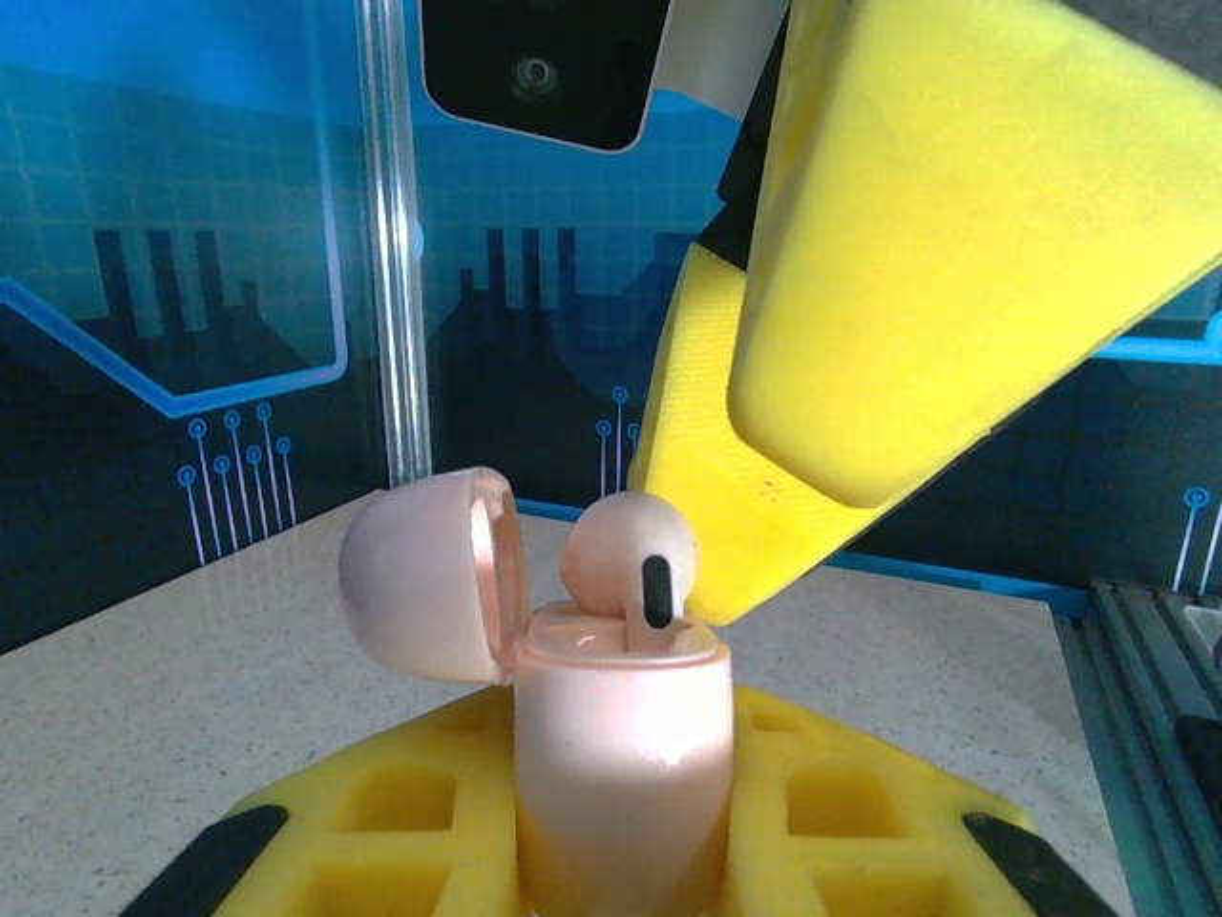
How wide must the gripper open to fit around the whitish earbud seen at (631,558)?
15 millimeters
